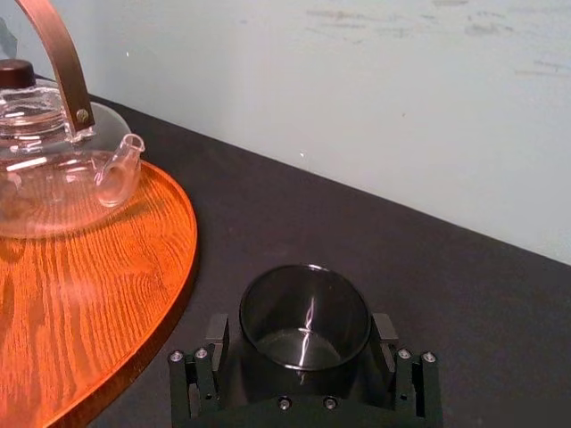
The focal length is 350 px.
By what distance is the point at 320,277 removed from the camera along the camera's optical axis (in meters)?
0.20

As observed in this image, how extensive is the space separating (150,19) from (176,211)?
27.9 cm

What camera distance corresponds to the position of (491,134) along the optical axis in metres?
0.30

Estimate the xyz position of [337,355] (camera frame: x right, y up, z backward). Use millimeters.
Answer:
(28, -77, -199)

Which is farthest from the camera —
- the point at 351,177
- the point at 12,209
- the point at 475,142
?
the point at 351,177

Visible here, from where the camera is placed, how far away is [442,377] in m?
0.21

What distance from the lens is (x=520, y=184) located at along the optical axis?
0.30m

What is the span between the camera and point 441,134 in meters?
0.32

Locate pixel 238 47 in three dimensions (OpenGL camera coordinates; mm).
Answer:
(-54, 192, -389)

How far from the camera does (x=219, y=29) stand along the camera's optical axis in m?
0.39

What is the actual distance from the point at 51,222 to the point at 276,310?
0.637 feet

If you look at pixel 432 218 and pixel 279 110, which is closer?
pixel 432 218

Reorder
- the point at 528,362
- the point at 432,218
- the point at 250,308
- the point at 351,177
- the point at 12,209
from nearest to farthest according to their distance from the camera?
the point at 250,308, the point at 528,362, the point at 12,209, the point at 432,218, the point at 351,177

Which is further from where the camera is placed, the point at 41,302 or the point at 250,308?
the point at 41,302

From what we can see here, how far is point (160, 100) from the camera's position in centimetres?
50.4

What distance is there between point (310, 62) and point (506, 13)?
16.8cm

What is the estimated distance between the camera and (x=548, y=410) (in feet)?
0.66

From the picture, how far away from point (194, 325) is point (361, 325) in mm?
115

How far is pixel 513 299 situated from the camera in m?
0.27

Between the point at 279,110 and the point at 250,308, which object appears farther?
the point at 279,110

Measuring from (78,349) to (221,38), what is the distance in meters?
0.34

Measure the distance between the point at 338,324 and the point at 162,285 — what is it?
13.2 cm

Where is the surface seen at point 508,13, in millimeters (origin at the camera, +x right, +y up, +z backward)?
(159, 148, -251)
